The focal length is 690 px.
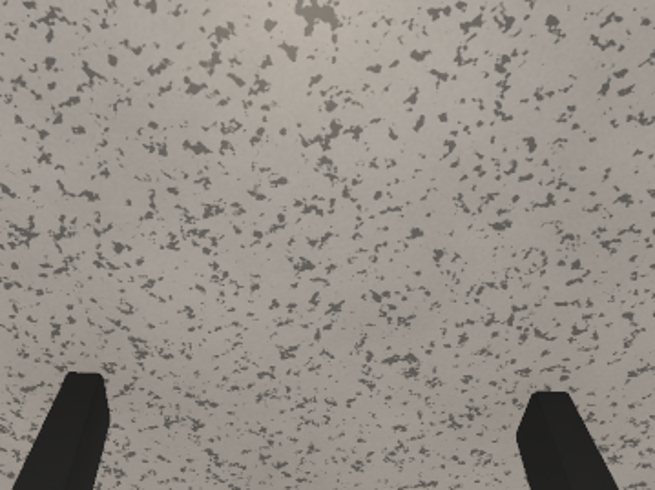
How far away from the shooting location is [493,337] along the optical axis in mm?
145

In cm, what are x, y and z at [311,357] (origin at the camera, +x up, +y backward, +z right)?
(-2.4, -14.6, -0.4)

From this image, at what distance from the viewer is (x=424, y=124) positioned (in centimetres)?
11.6

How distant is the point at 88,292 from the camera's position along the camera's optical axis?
0.437 ft

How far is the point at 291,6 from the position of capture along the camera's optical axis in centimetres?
10.3

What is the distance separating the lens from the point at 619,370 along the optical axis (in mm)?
152

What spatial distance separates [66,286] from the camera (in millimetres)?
132

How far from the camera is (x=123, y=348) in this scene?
143mm

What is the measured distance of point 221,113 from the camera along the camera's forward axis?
0.370 ft

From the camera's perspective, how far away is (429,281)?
13.5cm
